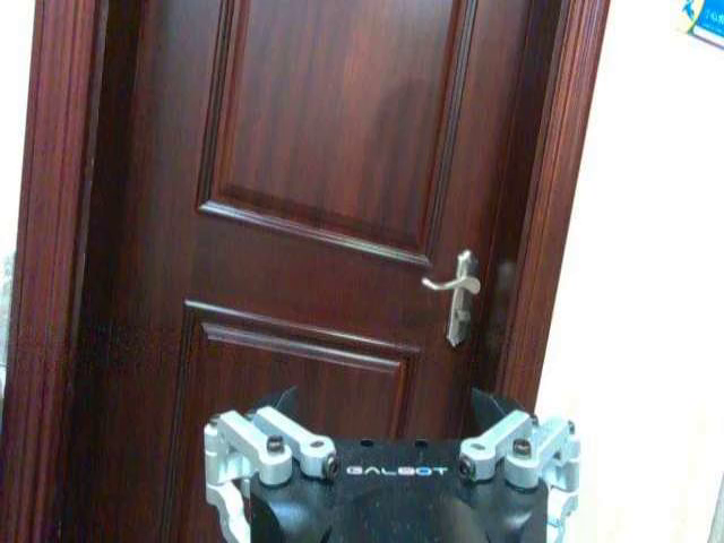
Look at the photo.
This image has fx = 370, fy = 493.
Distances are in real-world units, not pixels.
spatial distance point (438, 285) to point (291, 105): 369 millimetres.
point (704, 278) depth value: 750 millimetres.
point (438, 285) camera range: 706 millimetres.
point (472, 336) range from camera: 764 millimetres.
point (476, 205) depth value: 748 millimetres.
point (291, 105) distance from lens: 668 millimetres.
